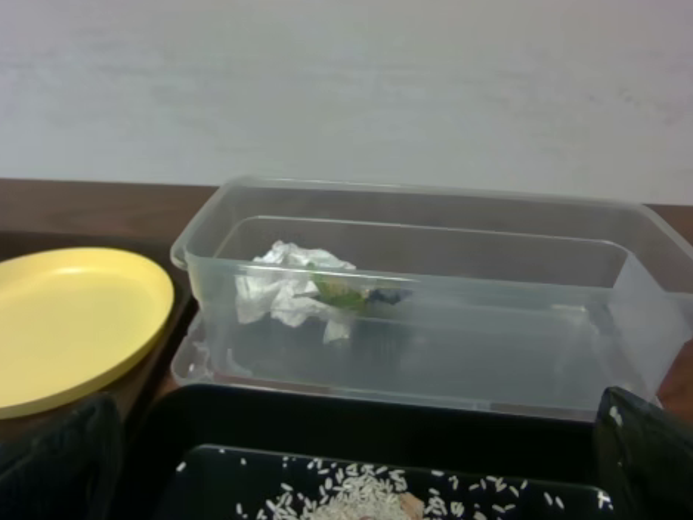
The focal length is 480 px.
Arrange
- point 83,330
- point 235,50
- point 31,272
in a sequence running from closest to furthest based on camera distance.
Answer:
1. point 83,330
2. point 31,272
3. point 235,50

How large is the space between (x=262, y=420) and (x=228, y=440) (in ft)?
0.083

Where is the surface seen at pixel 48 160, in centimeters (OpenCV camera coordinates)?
(-37.6, -12.6, 60.1)

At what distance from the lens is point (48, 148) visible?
0.592 metres

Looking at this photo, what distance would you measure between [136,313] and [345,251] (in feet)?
0.567

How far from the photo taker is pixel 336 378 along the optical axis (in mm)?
313

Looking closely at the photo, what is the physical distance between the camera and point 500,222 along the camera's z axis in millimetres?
371

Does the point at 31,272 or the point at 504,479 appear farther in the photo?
the point at 31,272

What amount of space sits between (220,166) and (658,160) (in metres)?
0.538

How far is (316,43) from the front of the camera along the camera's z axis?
0.522 m

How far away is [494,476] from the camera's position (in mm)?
265

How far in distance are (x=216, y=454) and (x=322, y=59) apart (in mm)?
424

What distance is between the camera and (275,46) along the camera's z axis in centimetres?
52.5

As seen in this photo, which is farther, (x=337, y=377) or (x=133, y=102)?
(x=133, y=102)

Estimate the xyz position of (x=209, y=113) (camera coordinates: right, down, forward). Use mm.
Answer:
(-162, -173, 564)

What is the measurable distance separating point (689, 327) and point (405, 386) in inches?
6.44

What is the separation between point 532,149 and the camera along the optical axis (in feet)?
1.889

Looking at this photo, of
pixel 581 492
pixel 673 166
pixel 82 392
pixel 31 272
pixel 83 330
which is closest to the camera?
pixel 581 492

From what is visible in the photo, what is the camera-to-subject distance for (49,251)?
16.61 inches

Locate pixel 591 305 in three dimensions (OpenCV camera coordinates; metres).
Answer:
(0.136, 0.025, 0.264)

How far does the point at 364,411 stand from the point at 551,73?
45.4 cm

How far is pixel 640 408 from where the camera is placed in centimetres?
7.8

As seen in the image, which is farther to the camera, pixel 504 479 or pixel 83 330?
pixel 83 330
